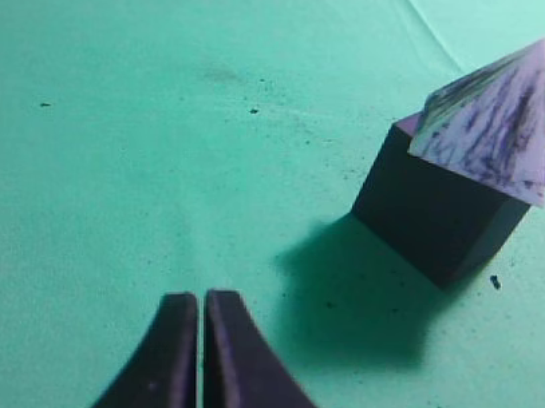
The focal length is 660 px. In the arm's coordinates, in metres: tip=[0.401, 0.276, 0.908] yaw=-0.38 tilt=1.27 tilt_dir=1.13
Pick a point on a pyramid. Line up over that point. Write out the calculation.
Pyramid: pixel (494, 126)
Where the gripper would land: below the picture
Offset right in the picture ≈ 0.135 m
Offset up in the picture ≈ 0.158 m
Picture right, in the arm's axes = (cos(yaw), sin(yaw)) = (cos(-0.38), sin(-0.38)) = (0.929, -0.371)
Picture up, in the arm's axes = (-sin(yaw), cos(yaw)) = (0.371, 0.929)
Move = offset right * picture right + offset up * picture up = 0.135 * (0.929, -0.371) + 0.158 * (0.371, 0.929) = (0.184, 0.097) m
New position = tip + move = (0.401, 0.276) + (0.184, 0.097) = (0.585, 0.373) m
Distance to move = sqrt(0.184^2 + 0.097^2) = 0.208 m
Lined up before the move (within 0.02 m)? 0.208 >= 0.02, so no
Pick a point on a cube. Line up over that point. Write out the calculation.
Cube: pixel (434, 212)
Where the gripper would land: below the picture
Offset right in the picture ≈ 0.129 m
Offset up in the picture ≈ 0.155 m
Picture right, in the arm's axes = (cos(yaw), sin(yaw)) = (cos(-0.38), sin(-0.38)) = (0.929, -0.371)
Picture up, in the arm's axes = (-sin(yaw), cos(yaw)) = (0.371, 0.929)
Move = offset right * picture right + offset up * picture up = 0.129 * (0.929, -0.371) + 0.155 * (0.371, 0.929) = (0.177, 0.096) m
New position = tip + move = (0.401, 0.276) + (0.177, 0.096) = (0.578, 0.372) m
Distance to move = sqrt(0.177^2 + 0.096^2) = 0.201 m
Lined up before the move (within 0.02 m)? 0.201 >= 0.02, so no
